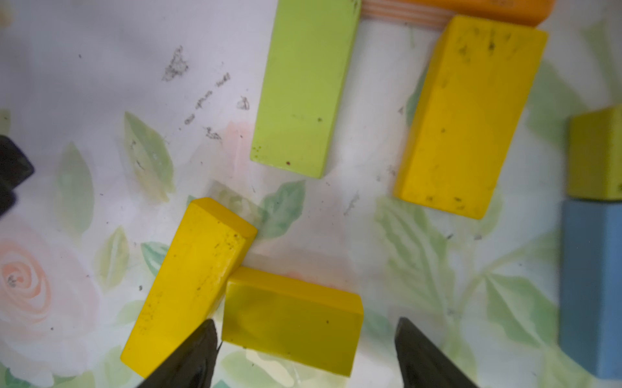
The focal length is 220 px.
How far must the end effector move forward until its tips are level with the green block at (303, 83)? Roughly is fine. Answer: Approx. 1 inch.
